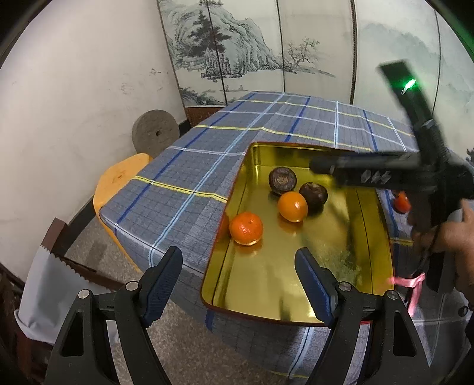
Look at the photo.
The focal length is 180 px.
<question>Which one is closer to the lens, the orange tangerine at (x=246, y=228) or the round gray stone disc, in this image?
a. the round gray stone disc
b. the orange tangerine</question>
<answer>b</answer>
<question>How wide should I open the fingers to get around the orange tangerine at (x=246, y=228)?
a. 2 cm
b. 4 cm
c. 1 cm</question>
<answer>b</answer>
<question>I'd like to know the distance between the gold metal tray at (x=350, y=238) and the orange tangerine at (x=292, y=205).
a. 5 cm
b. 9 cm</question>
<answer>b</answer>
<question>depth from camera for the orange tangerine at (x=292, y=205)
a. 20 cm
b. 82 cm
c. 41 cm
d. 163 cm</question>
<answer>a</answer>
